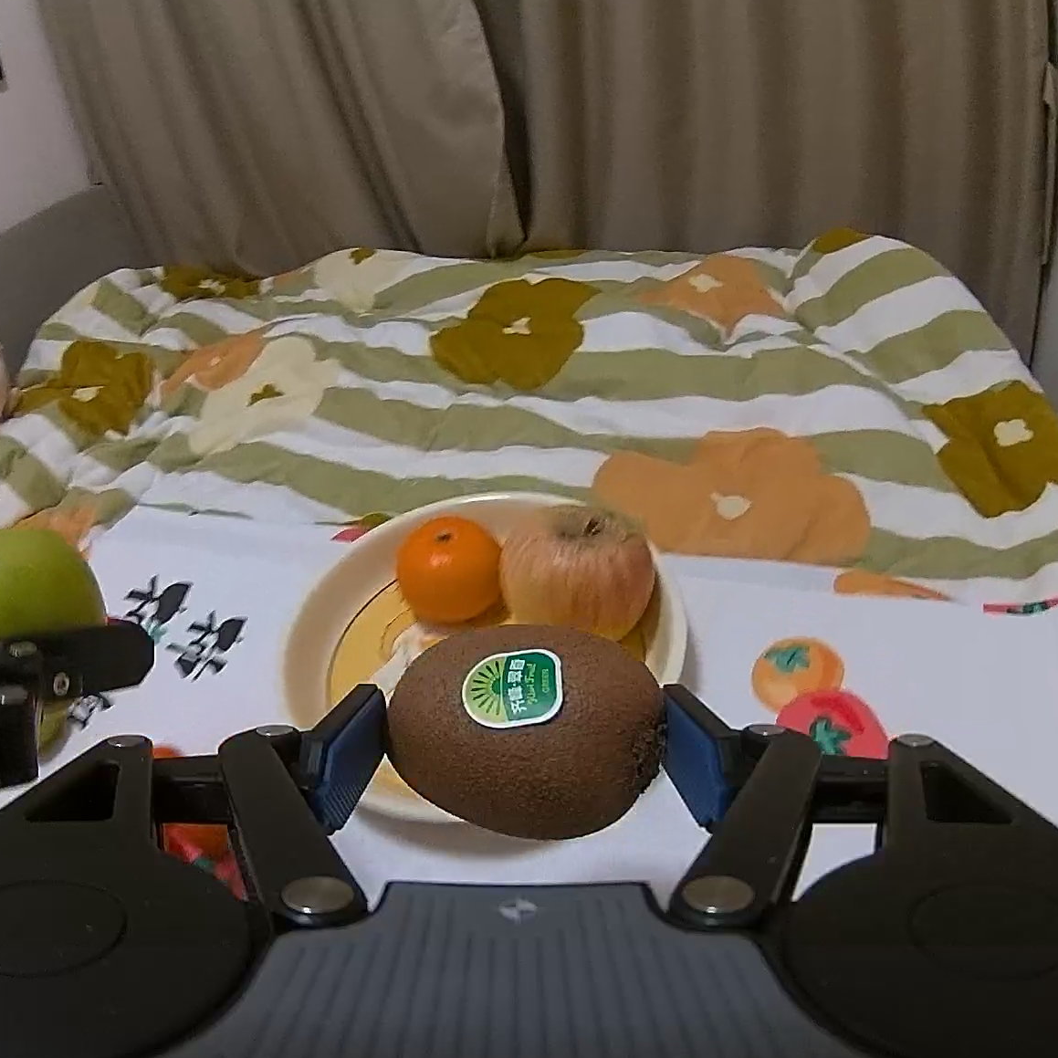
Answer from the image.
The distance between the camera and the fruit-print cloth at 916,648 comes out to 30.3 centimeters.
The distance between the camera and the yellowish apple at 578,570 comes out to 29.5 centimeters.
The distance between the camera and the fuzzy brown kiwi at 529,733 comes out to 11.6 centimeters.
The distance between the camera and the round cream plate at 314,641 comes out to 34.5 centimeters.
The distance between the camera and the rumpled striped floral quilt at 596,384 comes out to 83.4 centimeters.
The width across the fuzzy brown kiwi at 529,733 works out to 5.2 centimeters.
